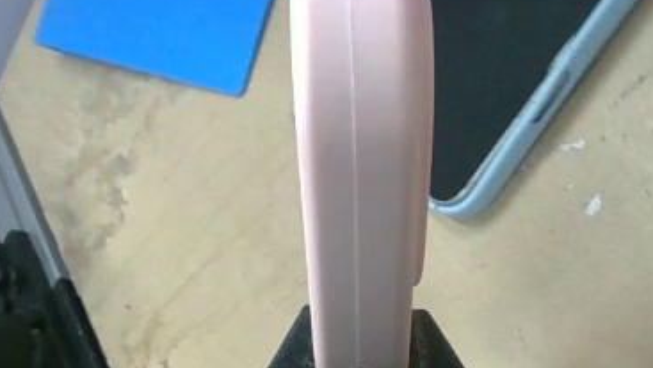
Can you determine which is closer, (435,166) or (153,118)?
(435,166)

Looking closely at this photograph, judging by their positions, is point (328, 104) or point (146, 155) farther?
point (146, 155)

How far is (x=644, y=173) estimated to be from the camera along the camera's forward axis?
0.727ft

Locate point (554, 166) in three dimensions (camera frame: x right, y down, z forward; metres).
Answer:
(0.073, -0.006, 0.245)

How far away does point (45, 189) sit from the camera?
527 mm

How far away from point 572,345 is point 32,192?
0.420 meters

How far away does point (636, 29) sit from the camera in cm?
23.4

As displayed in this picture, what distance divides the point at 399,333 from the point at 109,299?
0.371m

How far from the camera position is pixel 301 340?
0.393 ft

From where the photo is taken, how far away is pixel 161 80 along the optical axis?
1.451 ft

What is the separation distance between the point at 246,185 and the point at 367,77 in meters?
0.294

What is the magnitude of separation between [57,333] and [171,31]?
0.601 ft

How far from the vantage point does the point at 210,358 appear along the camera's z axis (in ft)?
1.169

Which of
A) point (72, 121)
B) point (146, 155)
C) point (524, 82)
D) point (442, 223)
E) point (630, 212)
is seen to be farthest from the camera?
point (72, 121)

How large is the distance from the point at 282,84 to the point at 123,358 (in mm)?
171

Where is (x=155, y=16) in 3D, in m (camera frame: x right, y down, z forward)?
(-0.094, -0.092, 0.444)

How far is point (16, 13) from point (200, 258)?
360 mm

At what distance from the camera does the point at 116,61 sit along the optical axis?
0.463m

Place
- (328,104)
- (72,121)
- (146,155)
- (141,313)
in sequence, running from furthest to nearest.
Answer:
(72,121)
(146,155)
(141,313)
(328,104)

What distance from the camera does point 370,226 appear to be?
80 millimetres

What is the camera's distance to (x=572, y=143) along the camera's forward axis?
9.50 inches

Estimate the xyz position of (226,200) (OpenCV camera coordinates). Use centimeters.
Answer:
(-4.7, 0.8, 37.3)
